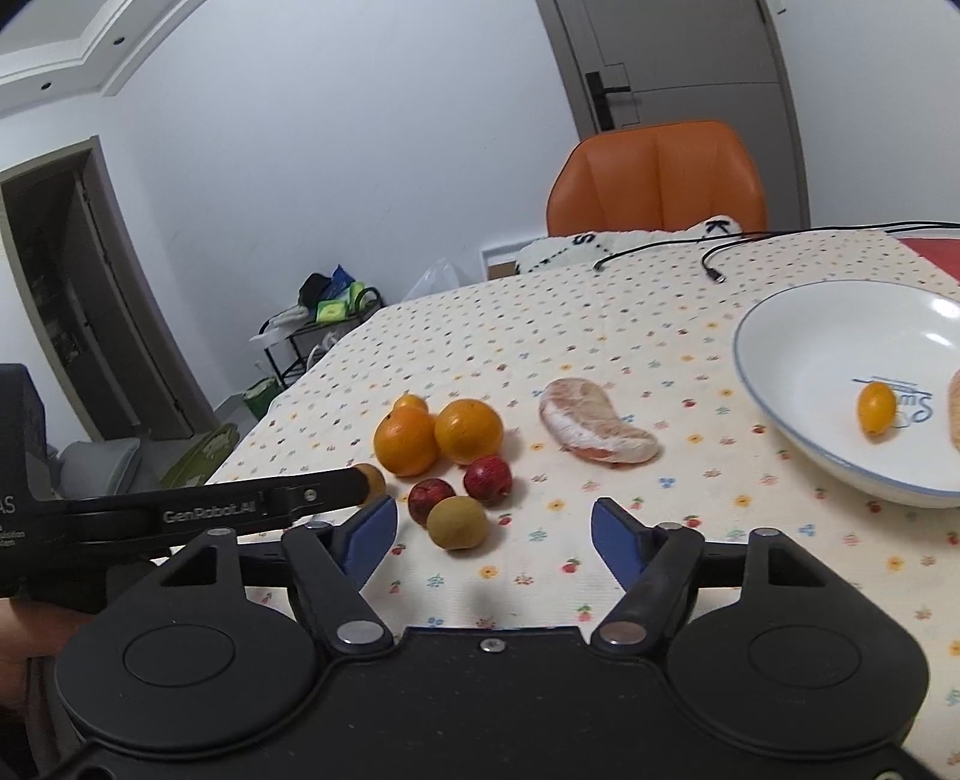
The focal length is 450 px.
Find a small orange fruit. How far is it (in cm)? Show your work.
Location: (468, 429)
Opposite edges: (437, 442), (500, 417)
Size in pixels = √((500 − 437)² + (442 − 417)²) = 68 px
True size ≈ 3.7 cm
Distance from the camera = focal length × true size ÷ size in pixels = 450 × 3.7 ÷ 68 = 24.5 cm
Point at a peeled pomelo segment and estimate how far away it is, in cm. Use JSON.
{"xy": [578, 413], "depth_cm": 23.7}
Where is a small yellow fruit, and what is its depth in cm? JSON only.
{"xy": [878, 402], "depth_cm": 15.6}
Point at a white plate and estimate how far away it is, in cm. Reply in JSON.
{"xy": [808, 348], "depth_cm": 22.7}
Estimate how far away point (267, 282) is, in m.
2.027
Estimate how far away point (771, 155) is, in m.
1.272
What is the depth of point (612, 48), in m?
1.207
